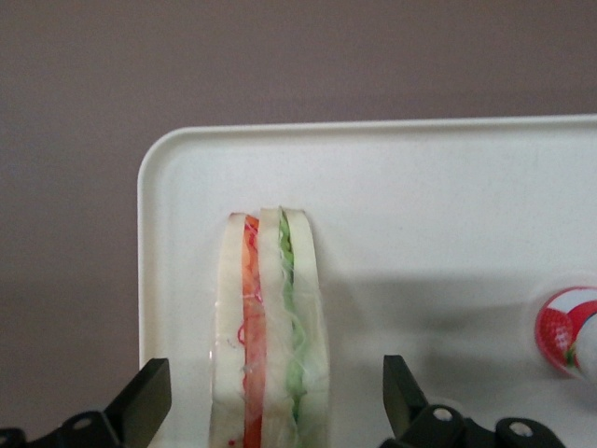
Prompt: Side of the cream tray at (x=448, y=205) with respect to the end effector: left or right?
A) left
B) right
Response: B) right

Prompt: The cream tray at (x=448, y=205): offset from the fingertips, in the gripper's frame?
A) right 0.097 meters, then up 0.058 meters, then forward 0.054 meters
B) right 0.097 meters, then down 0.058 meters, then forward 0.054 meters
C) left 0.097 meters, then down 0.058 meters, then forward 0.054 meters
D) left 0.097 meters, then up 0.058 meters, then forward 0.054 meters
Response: A) right 0.097 meters, then up 0.058 meters, then forward 0.054 meters

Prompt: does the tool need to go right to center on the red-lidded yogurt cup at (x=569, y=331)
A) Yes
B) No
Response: A) Yes

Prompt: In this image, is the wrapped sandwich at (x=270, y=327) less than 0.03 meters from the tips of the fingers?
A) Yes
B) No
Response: A) Yes

